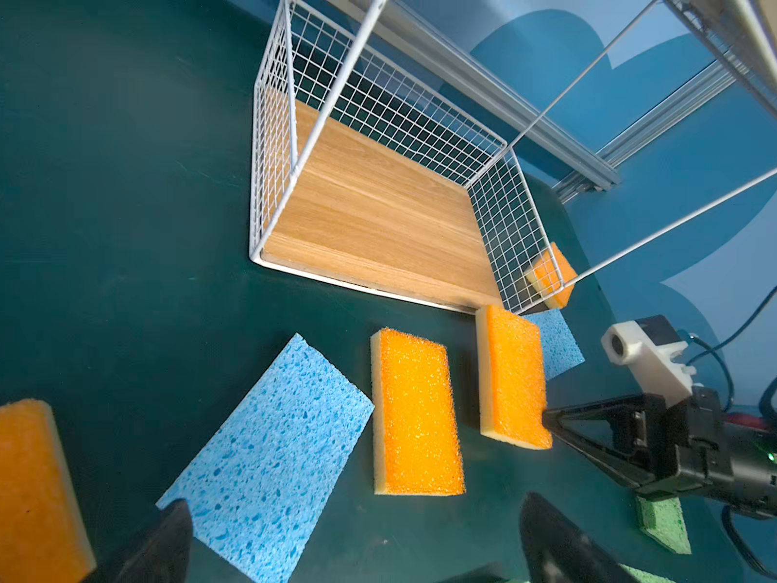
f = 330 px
### Once the image is turned upside down by a half-turn rotation, is the blue sponge at column 257, row 484 on the right or left of the orange sponge at column 513, row 387?
right

### Reading the image line by line, starting at the top like a page of text, which of the blue sponge at column 257, row 484 or the orange sponge at column 513, row 387 comes later?
the blue sponge

### If horizontal pixel positions are counted from the image's left edge, is the blue sponge at column 257, row 484's value smaller or larger than the gripper's?
smaller

### Which of the blue sponge at column 257, row 484 or the orange sponge at column 513, row 387 leaves more empty space between itself and the bottom of the image?
the orange sponge

